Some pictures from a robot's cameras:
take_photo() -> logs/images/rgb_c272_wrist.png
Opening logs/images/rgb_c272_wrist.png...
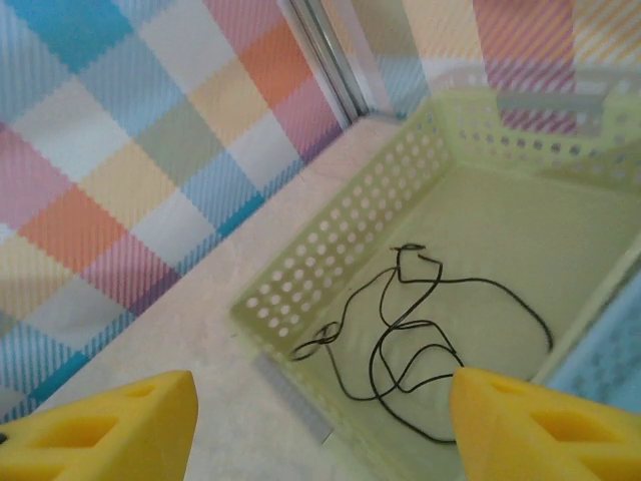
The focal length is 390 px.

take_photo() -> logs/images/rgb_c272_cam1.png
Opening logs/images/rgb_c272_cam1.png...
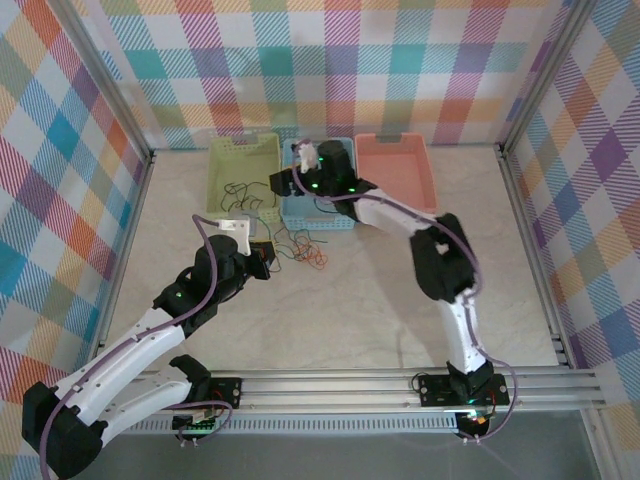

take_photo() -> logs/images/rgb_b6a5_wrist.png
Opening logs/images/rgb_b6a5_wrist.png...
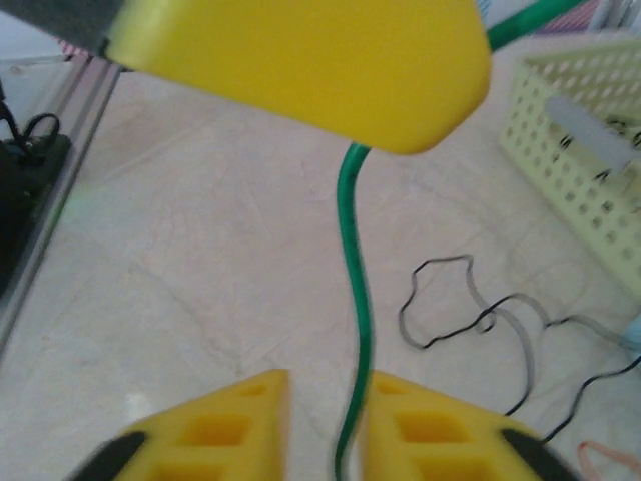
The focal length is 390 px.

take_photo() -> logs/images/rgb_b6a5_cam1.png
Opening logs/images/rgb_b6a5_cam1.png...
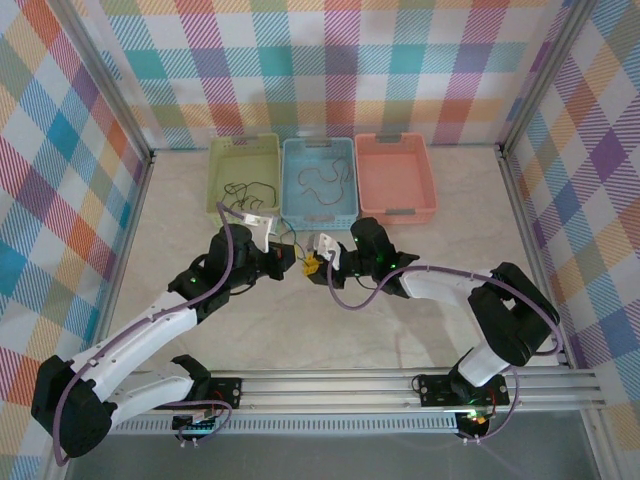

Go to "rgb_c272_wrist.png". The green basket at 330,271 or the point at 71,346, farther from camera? My answer is the point at 71,346.
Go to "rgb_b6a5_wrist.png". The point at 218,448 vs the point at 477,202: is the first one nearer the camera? Yes
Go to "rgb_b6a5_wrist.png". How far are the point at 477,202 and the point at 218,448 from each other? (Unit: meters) It's about 0.315 m.
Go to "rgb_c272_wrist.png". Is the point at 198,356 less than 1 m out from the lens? Yes
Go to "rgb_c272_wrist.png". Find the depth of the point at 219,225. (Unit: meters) About 0.602 m from the camera.
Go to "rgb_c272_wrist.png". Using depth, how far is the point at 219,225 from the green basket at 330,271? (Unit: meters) 0.294 m or so.
